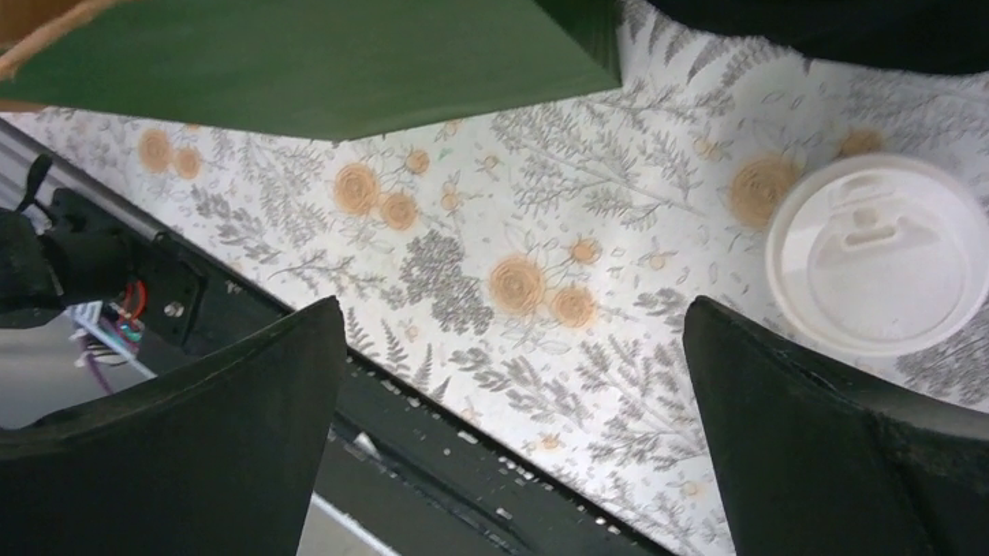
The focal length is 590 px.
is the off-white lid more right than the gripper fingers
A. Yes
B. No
A.
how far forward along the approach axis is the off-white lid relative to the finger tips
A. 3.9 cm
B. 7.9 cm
B.
